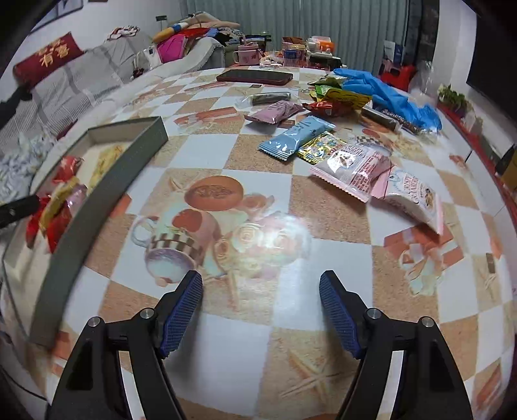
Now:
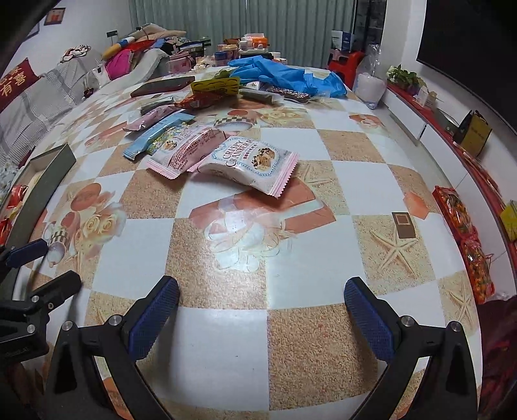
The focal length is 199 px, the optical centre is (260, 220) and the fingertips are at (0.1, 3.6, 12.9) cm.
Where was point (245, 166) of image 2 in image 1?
[424, 205]
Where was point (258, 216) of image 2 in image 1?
[429, 250]
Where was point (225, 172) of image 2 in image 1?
[404, 205]
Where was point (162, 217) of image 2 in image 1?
[358, 242]
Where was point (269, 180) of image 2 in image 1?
[435, 220]
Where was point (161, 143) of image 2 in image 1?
[322, 152]
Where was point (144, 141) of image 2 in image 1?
[294, 141]
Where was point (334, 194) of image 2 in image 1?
[460, 235]
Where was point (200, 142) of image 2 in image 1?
[376, 166]
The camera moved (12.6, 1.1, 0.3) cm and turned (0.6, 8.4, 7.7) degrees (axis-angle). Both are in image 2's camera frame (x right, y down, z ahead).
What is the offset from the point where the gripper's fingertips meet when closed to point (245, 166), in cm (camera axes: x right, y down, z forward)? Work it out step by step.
Match in image 1: (424, 205)
Lens distortion: too large to triangulate
Depth by eye ~ 14.1 cm
Right of the camera ~ -1.1 cm
Down from the camera ~ -4.0 cm
Offset = (right, down, depth) - fingertips = (-1.1, -4.0, 14.1) - (0.1, 3.6, 12.9) = (-1.2, -7.6, 1.2) cm
If I closed now, would that point be between the fingertips? no
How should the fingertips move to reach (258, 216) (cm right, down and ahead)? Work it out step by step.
Match in image 1: (429, 250)
Lens distortion: too large to triangulate
Depth by eye ~ 13.8 cm
Right of the camera = (x - centre x) * depth / focal length = (258 - 260) * 13.8 / 199 = -0.1 cm
Down from the camera = (y - centre y) * depth / focal length = (216 - 220) * 13.8 / 199 = -0.3 cm
Offset = (right, down, depth) - fingertips = (-0.1, -0.3, 13.8) - (0.1, 3.6, 12.9) = (-0.2, -3.9, 0.9) cm
If I closed now, would that point be between the fingertips? no
